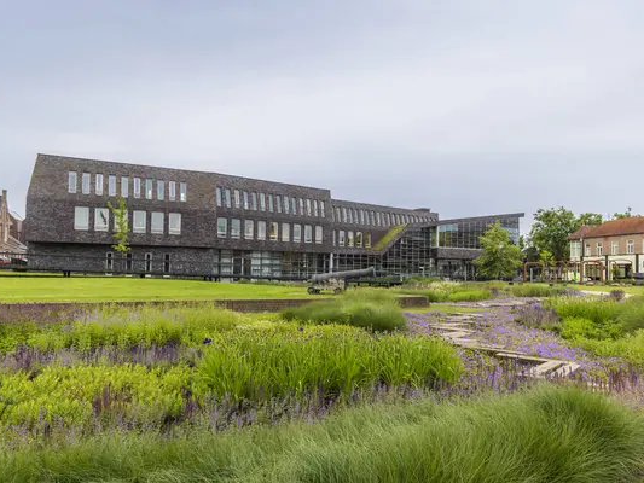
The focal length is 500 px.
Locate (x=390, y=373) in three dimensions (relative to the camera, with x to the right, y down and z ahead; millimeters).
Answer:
(731, 1403, 5254)

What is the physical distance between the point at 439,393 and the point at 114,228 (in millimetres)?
42391

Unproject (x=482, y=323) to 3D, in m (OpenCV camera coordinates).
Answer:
(4.14, 2.10, 12.74)

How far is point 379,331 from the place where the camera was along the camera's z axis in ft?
34.4

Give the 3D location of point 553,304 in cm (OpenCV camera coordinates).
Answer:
(672, 184, 1428)

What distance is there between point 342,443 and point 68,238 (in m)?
43.5

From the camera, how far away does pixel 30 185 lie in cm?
4035

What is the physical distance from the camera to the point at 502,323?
12779 millimetres

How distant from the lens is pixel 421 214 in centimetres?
7433

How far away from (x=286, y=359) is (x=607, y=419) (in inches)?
113

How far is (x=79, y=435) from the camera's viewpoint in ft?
11.3

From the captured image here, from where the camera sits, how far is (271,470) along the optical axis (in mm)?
2637

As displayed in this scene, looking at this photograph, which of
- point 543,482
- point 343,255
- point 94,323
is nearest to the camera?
point 543,482

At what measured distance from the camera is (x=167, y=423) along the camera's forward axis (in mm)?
4256

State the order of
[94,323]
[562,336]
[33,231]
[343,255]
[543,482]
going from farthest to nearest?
[343,255]
[33,231]
[562,336]
[94,323]
[543,482]

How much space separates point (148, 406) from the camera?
4.26 meters

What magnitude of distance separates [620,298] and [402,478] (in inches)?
735

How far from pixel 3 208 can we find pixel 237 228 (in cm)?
4689

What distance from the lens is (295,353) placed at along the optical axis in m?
5.21

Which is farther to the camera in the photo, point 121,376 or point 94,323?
point 94,323

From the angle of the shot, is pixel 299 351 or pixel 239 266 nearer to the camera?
pixel 299 351

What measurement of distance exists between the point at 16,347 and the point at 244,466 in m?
5.85

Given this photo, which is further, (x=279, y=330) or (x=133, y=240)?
(x=133, y=240)
